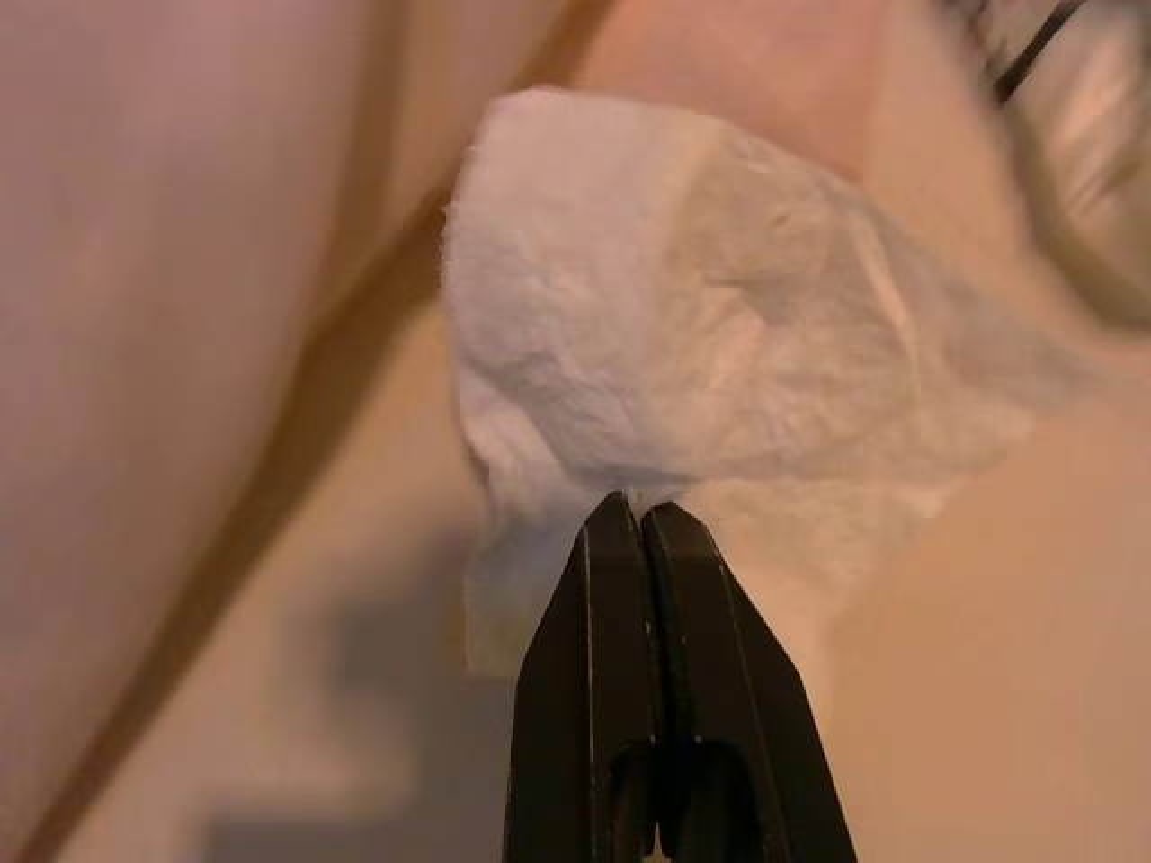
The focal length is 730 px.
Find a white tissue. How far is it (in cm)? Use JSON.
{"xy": [693, 322], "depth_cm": 10.4}
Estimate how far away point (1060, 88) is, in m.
0.174
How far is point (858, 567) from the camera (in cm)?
11.9
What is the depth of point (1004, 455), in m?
0.123
